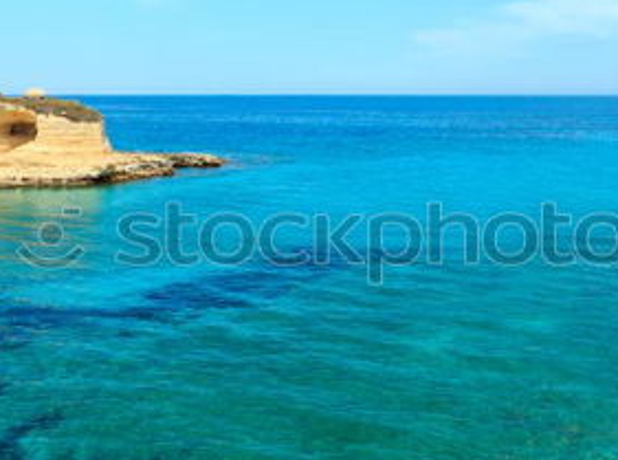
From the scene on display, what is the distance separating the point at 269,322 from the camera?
21.6 metres

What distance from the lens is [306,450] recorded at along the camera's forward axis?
1344cm

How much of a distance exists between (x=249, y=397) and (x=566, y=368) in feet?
26.3

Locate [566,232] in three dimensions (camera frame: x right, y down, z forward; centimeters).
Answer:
(1384, 17, 3684)

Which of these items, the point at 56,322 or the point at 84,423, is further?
the point at 56,322

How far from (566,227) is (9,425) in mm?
31489

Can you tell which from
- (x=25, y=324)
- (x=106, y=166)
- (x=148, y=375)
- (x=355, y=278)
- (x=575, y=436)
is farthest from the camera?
(x=106, y=166)

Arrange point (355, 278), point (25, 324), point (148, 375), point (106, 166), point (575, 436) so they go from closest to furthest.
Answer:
point (575, 436), point (148, 375), point (25, 324), point (355, 278), point (106, 166)

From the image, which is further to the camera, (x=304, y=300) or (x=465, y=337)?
(x=304, y=300)

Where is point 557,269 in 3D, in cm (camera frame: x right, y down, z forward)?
(1025, 166, 2822)

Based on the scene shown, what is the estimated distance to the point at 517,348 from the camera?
62.0 feet

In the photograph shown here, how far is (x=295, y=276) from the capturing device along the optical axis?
27666 mm

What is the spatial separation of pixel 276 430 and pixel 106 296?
12.4 metres

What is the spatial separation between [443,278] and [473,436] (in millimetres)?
13483

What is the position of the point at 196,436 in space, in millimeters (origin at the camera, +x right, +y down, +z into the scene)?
(-2199, 4128, 13994)

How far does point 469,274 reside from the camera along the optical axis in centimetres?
2762

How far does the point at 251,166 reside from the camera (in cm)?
7365

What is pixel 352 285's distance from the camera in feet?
86.1

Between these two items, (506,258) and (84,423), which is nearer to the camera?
(84,423)

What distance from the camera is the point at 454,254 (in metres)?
31.5

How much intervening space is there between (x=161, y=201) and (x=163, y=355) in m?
30.6

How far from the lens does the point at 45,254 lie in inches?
1236

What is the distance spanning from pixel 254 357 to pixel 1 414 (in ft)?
20.1
